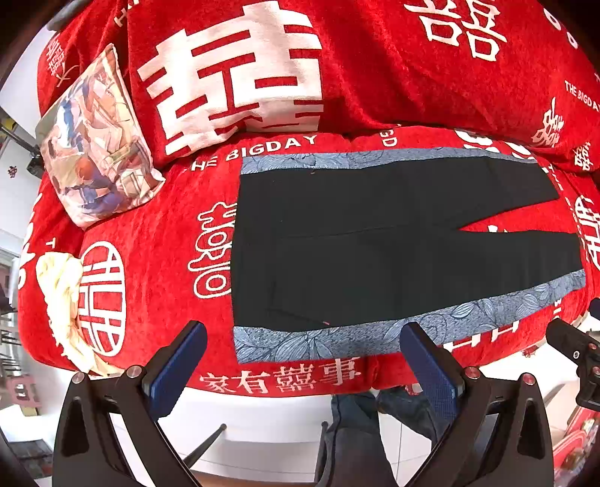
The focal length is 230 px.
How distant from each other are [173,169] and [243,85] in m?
0.24

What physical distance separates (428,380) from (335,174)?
380mm

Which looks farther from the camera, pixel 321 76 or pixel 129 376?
pixel 321 76

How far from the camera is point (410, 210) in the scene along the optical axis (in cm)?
35.3

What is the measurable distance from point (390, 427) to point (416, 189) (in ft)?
2.75

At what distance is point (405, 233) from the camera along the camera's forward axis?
34.0cm

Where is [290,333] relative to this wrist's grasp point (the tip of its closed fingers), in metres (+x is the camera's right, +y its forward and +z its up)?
(-0.015, 0.178, -0.076)

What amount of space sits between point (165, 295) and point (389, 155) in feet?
1.65

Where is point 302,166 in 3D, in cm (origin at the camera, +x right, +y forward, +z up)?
(0.3, 40.9, 16.4)

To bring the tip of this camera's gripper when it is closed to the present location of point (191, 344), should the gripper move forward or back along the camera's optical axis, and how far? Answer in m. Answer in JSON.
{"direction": "back", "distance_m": 0.037}

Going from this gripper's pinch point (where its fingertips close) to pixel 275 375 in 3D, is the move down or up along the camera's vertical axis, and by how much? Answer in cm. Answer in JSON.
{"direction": "down", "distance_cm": 15.9}

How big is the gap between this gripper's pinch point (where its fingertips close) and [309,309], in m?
0.19

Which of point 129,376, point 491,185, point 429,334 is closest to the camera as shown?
point 129,376

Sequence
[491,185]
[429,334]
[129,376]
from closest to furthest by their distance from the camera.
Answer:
[129,376], [429,334], [491,185]

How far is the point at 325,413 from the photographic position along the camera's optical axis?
69.2 centimetres

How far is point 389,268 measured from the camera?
325 mm

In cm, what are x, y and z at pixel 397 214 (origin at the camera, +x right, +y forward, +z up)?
(15.9, 35.4, 6.6)

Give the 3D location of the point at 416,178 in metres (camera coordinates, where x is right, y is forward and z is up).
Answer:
(0.212, 0.373, 0.140)

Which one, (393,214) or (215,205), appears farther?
(215,205)

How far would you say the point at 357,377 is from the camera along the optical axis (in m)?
0.33

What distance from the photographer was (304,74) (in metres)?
0.33

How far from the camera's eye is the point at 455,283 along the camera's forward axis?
0.30 m

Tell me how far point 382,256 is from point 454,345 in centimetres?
19.9

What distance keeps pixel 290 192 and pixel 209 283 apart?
0.20 m

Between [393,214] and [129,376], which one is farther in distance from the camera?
[393,214]

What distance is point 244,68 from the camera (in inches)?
12.40

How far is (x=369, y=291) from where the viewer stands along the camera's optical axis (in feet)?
1.05
